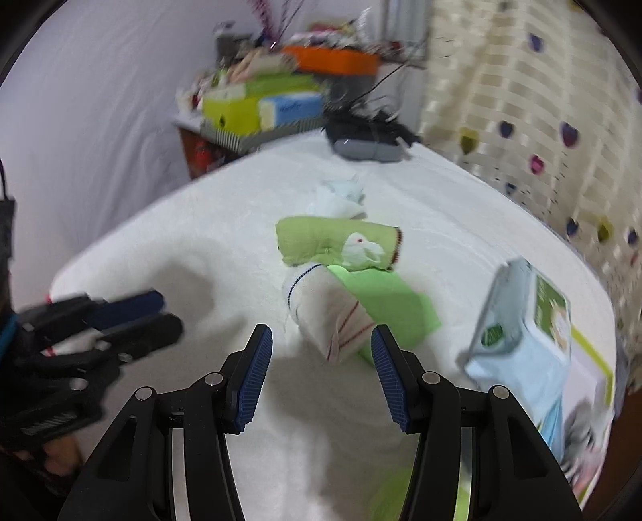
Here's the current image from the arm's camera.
The actual distance between the surface at (199,95) and the green roll at (337,243) is close to 96.3 cm.
The flat green cloth at (385,305) is at a depth of 21.7 cm.
From the lens, the white roll at (325,317) is about 16.7 cm away.
The camera sees the wipes pack at (522,333) at a depth of 13.1 cm.
For the surface at (107,238) versus the green roll at (337,243), closer to the camera is the green roll at (337,243).
In terms of distance to the camera, between the surface at (300,421) and the surface at (438,388) the larger belongs to the surface at (300,421).
